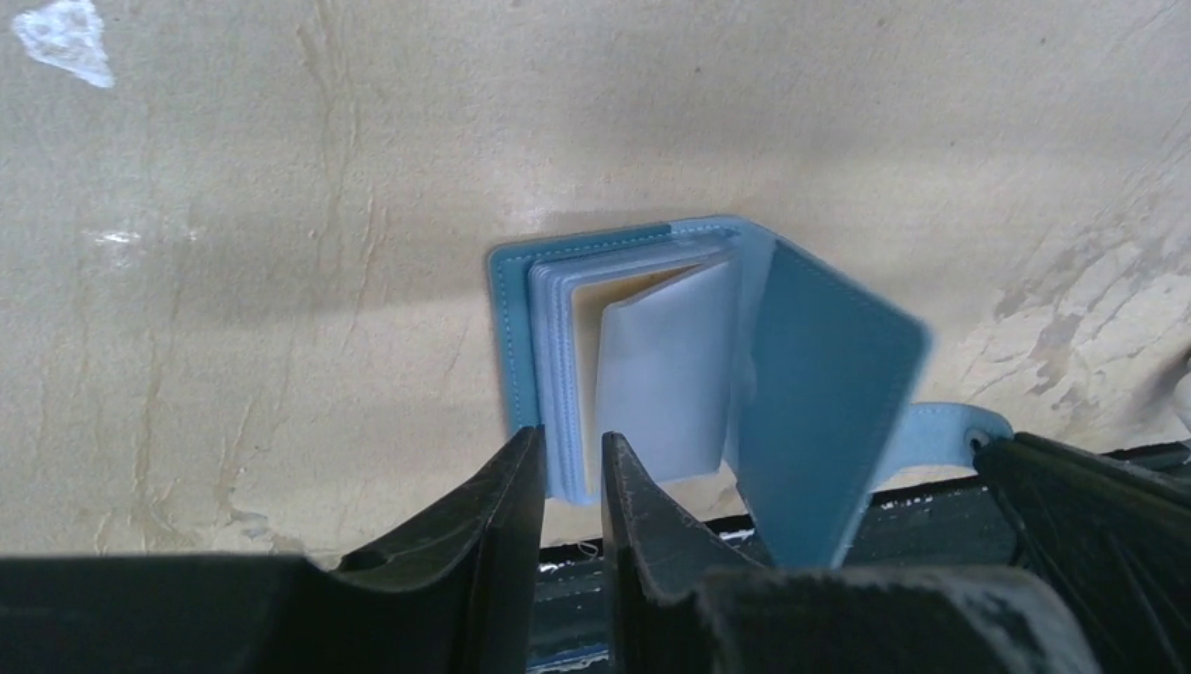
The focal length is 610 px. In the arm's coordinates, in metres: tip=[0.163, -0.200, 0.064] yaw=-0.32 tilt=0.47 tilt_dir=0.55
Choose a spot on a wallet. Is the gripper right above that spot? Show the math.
Wallet: at (688, 337)
Spot straight below the gripper: (528, 344)
Offset right in the picture ≈ 0.047 m
Offset up in the picture ≈ 0.003 m
Picture right, in the arm's axes = (cos(yaw), sin(yaw)) = (cos(-0.32), sin(-0.32)) = (0.949, -0.315)
Picture up, in the arm's axes = (-sin(yaw), cos(yaw)) = (0.315, 0.949)
Move = offset right × picture right + offset up × picture up = 0.047 × (0.949, -0.315) + 0.003 × (0.315, 0.949) = (0.046, -0.012) m
Goal = tip + move = (0.163, -0.200) + (0.046, -0.012) = (0.209, -0.212) m
Distance to move = √(0.046² + (-0.012)²) = 0.048 m
Lined up (within 0.02 m)? 0.048 ≥ 0.02, so no
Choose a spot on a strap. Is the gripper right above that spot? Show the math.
Strap: at (944, 428)
Spot straight below the gripper: (528, 344)
Offset right in the picture ≈ 0.121 m
Offset up in the picture ≈ -0.021 m
Picture right, in the arm's axes = (cos(yaw), sin(yaw)) = (cos(-0.32), sin(-0.32)) = (0.949, -0.315)
Picture up, in the arm's axes = (-sin(yaw), cos(yaw)) = (0.315, 0.949)
Move = offset right × picture right + offset up × picture up = 0.121 × (0.949, -0.315) + (-0.021) × (0.315, 0.949) = (0.108, -0.058) m
Goal = tip + move = (0.163, -0.200) + (0.108, -0.058) = (0.271, -0.258) m
Distance to move = √(0.108² + (-0.058)²) = 0.123 m
Lined up (within 0.02 m)? 0.123 ≥ 0.02, so no
